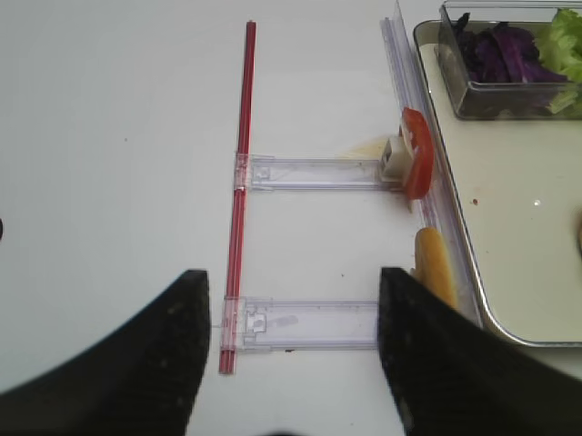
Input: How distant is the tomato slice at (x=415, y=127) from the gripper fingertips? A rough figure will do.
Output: about 29 cm
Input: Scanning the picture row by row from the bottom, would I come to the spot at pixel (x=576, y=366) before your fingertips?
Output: yes
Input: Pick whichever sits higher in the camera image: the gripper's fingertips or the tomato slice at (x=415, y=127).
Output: the tomato slice at (x=415, y=127)
